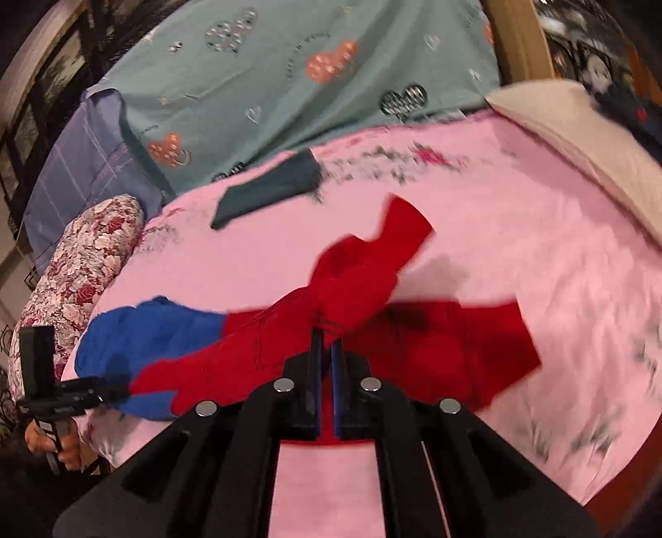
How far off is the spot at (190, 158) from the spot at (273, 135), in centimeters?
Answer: 30cm
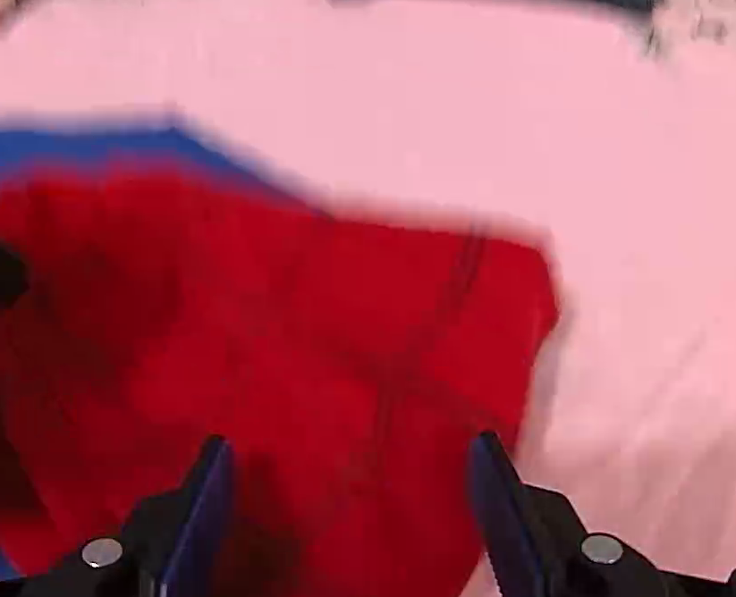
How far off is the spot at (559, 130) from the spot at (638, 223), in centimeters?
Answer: 7cm
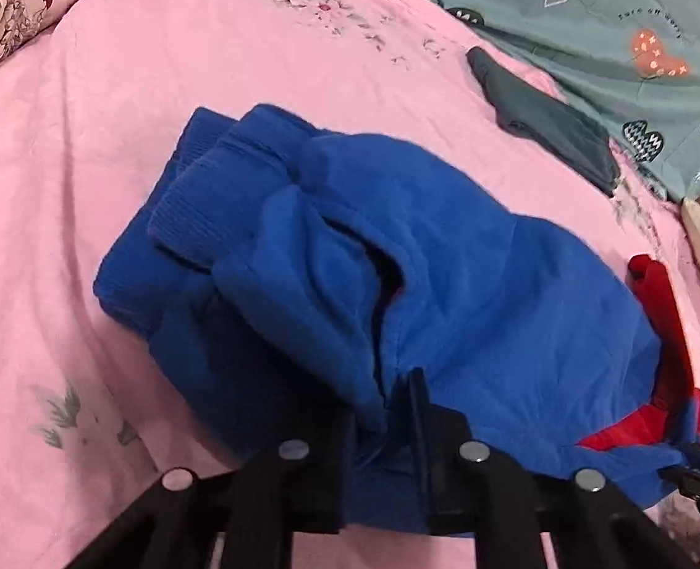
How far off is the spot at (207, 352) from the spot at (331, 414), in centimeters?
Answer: 4cm
